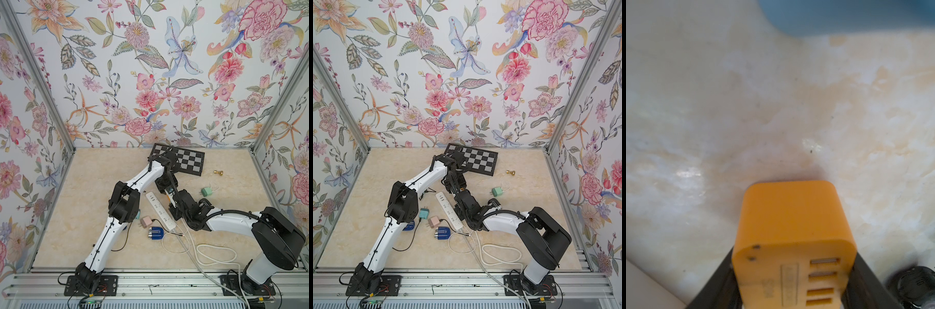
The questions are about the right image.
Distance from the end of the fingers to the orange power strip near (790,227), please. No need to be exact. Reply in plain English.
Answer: The straight-line distance between the gripper tips and the orange power strip near (790,227) is 4 centimetres.
